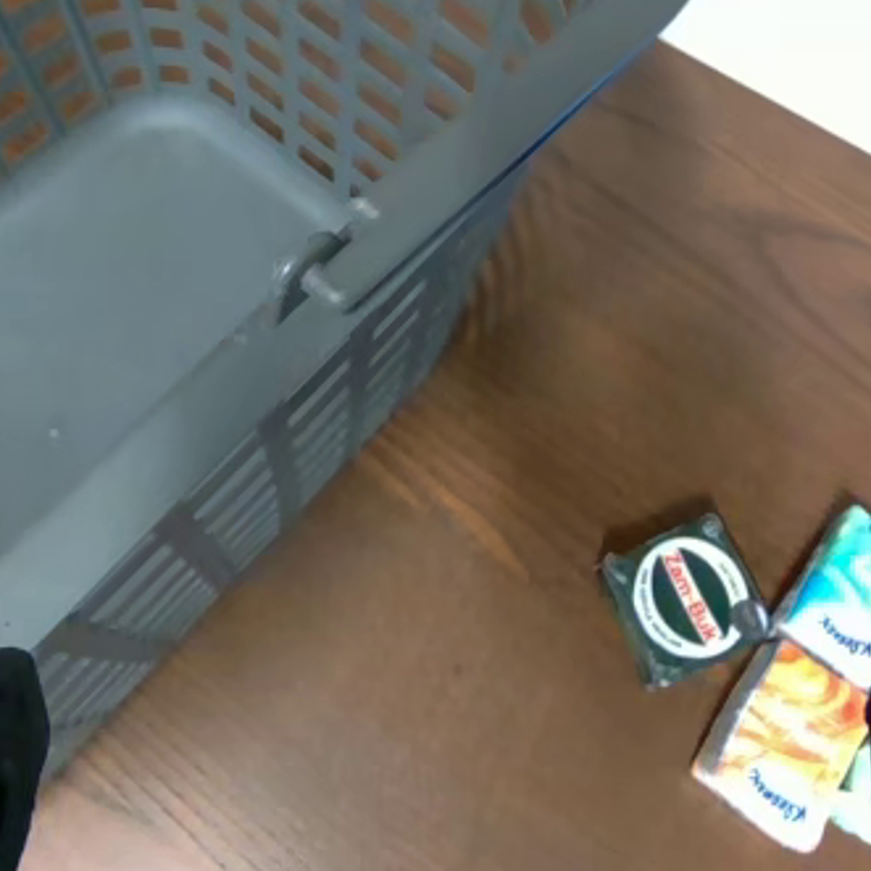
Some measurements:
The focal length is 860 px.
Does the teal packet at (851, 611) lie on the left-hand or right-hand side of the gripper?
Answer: right
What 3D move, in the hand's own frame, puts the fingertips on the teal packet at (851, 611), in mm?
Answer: 187 right, 192 down, 242 forward
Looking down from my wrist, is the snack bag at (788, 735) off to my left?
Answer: nope
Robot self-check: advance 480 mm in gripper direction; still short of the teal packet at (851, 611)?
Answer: nope
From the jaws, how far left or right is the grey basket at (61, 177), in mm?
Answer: 207 left
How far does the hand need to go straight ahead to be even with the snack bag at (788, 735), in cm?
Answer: 20.1
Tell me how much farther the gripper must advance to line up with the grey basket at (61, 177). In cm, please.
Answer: 38.4
